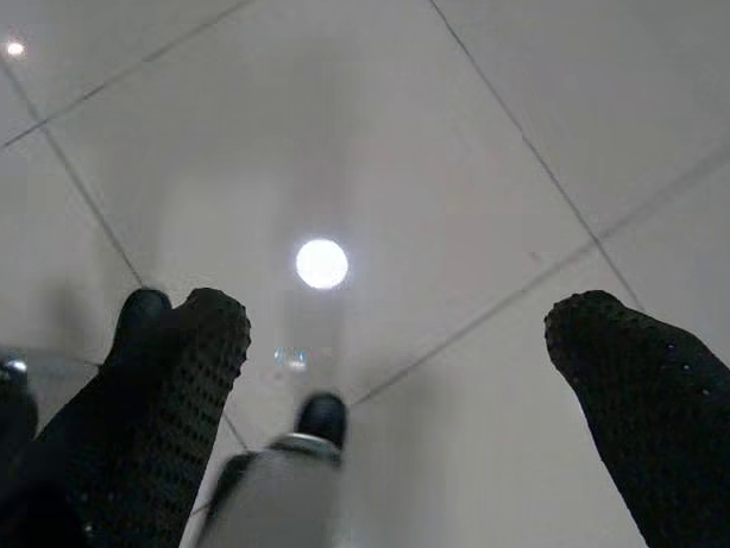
Estimate the camera's range to the spot at [138, 533].
The depth is 61 mm.
Estimate the camera's range to the spot at [214, 422].
The depth is 85 mm.
Estimate the camera's range to the spot at [574, 247].
The depth is 632 mm.
Estimate the camera's range to the spot at [388, 441].
The depth is 606 mm.
